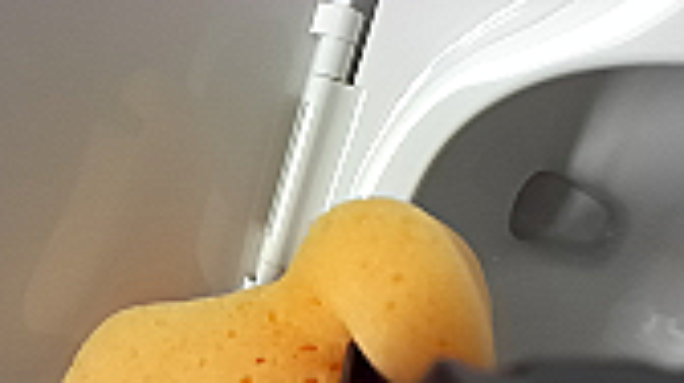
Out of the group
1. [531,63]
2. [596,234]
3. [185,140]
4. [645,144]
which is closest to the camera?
[531,63]

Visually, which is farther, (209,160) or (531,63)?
(209,160)

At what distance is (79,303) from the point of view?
192 mm

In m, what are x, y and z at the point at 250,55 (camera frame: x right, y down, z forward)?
(-0.043, -0.074, 0.187)

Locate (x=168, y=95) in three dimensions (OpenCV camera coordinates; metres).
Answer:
(-0.081, -0.049, 0.176)

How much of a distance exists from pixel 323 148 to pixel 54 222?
0.14 meters

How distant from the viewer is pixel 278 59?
7.70 inches

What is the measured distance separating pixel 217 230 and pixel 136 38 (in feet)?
0.37

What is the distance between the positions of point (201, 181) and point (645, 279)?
0.37 m

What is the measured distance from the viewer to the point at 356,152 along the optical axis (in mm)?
207

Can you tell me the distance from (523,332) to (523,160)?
0.16 metres

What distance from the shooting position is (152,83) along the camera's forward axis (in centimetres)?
17.0

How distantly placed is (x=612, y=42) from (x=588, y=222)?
286 millimetres

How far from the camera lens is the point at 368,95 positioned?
0.654 feet

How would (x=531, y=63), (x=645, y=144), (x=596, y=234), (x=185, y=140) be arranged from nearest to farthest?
(x=531, y=63) < (x=185, y=140) < (x=645, y=144) < (x=596, y=234)

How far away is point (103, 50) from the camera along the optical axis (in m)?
0.15

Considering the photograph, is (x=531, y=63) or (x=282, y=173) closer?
(x=531, y=63)

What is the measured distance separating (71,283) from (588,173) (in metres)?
0.41

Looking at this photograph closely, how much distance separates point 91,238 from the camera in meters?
0.18

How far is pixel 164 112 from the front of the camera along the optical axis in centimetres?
17.8

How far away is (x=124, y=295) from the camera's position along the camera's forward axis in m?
0.20

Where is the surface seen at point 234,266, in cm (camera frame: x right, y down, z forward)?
(-6.6, 4.9, 23.9)

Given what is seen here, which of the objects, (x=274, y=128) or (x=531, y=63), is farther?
(x=274, y=128)
